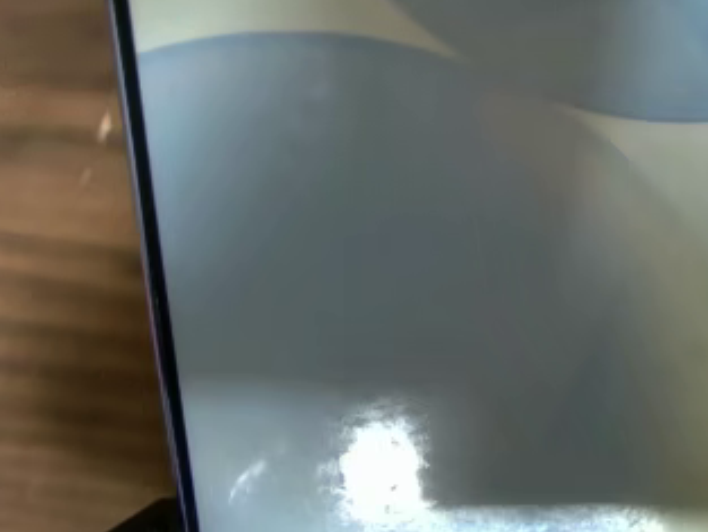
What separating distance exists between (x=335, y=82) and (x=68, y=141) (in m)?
0.03

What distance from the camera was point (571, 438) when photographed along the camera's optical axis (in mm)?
82

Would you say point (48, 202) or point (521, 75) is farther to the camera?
point (48, 202)

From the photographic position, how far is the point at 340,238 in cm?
7.8

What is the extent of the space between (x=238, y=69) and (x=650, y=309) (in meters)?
0.05

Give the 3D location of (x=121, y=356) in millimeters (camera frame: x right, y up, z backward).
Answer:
(-29, -11, -97)

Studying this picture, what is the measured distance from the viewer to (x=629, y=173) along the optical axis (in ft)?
0.23

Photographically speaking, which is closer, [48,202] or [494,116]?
[494,116]

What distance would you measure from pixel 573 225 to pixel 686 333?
0.02 metres

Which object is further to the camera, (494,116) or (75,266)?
(75,266)

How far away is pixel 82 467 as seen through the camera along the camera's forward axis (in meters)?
0.10

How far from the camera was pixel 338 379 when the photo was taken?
0.275ft

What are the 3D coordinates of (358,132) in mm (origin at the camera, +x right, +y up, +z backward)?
(1, 13, -74)

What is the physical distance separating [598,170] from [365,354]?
0.105 ft

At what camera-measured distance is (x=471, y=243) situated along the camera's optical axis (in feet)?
0.25

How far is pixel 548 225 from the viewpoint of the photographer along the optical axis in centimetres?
7.4

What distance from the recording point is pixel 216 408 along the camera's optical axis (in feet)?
0.29

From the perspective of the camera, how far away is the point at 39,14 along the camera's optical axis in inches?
3.32

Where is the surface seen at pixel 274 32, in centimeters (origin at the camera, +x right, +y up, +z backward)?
(-0.7, 2.2, -7.2)

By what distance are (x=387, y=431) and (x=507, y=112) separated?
0.127ft
